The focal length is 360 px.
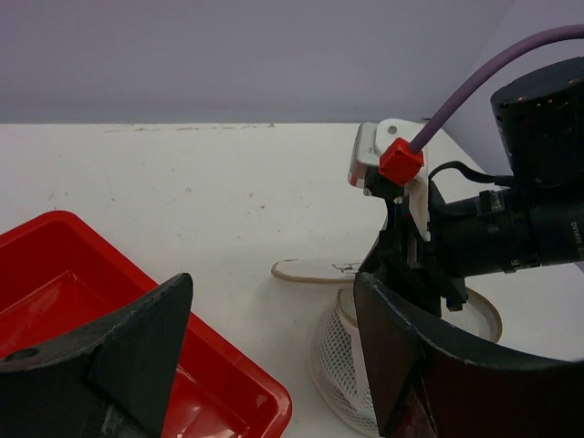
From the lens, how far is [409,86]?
2.625 feet

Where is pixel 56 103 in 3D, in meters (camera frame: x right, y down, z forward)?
(-0.371, -0.182, 0.540)

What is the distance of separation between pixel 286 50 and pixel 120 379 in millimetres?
637

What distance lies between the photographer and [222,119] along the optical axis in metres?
0.655

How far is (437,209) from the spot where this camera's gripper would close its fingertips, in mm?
157

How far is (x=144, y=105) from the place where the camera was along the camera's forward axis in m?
0.595

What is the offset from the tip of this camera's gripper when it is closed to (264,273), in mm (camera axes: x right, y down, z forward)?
(-34, 40, 301)

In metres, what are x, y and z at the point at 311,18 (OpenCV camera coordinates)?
(0.023, -0.344, 0.598)

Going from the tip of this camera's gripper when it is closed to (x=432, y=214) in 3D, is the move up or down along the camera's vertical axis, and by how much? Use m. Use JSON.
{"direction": "up", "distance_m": 0.029}

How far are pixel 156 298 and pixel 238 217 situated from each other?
38.9cm

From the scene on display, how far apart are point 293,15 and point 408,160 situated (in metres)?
0.496

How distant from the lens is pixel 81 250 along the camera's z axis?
1.104 feet

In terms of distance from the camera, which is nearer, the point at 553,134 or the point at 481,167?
the point at 553,134

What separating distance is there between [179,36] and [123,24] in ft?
0.253

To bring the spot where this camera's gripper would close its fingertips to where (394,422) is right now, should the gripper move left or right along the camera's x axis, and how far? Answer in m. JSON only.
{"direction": "right", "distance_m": 0.035}

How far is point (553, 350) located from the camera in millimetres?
491

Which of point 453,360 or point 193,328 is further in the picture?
point 193,328

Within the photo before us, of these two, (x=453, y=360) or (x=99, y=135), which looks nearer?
(x=453, y=360)

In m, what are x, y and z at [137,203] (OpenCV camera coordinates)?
(-0.212, -0.025, 0.467)

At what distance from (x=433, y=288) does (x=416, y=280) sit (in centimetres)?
2.0

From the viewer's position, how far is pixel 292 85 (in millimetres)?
680

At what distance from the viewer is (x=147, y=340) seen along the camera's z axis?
0.332 feet

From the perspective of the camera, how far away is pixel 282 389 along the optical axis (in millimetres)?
284

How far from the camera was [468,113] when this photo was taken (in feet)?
2.800

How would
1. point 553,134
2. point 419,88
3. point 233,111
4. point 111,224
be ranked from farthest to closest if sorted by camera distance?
1. point 419,88
2. point 233,111
3. point 111,224
4. point 553,134

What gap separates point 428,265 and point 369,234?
0.316 meters

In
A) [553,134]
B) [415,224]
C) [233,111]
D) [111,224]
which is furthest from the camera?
[233,111]
